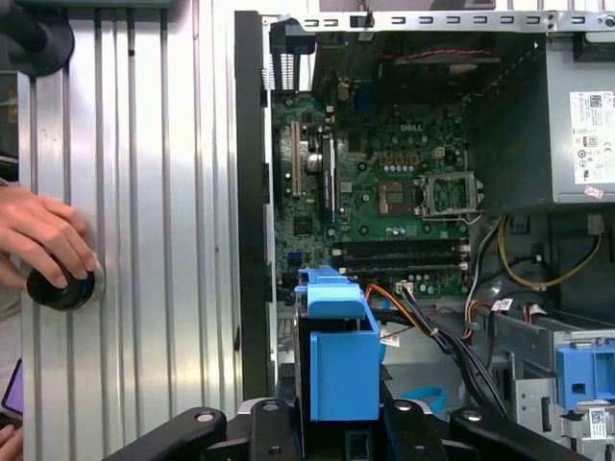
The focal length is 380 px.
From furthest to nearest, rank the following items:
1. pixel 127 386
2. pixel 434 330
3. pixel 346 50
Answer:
pixel 127 386 → pixel 434 330 → pixel 346 50

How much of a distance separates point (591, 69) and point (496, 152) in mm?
104

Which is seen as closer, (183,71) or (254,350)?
(254,350)

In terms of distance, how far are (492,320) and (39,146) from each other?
1.820ft

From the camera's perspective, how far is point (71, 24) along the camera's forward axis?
465mm

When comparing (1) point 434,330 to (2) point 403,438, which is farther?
(1) point 434,330

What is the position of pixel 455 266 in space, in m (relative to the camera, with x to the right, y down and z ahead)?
(0.171, 0.036, 0.430)

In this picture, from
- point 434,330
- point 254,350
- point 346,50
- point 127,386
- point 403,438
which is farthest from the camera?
point 127,386

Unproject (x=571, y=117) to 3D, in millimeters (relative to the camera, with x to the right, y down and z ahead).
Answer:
(223, -98, 316)

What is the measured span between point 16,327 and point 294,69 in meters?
0.65

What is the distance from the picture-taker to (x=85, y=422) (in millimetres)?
451

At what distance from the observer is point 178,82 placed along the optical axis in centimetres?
46.8

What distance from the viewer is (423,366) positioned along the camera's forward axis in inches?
18.30

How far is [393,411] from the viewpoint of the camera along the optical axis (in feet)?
0.36

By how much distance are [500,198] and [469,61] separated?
0.486 ft

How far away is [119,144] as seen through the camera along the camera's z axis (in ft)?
1.52

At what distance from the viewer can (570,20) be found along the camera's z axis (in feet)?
1.00

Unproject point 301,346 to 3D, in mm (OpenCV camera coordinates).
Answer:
(-1, 34, 118)

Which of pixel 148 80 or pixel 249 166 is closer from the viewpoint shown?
pixel 249 166

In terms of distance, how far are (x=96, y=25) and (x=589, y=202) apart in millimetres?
569

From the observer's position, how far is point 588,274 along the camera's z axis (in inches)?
15.75

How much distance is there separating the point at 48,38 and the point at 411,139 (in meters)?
0.45

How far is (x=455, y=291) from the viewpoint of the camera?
1.482ft
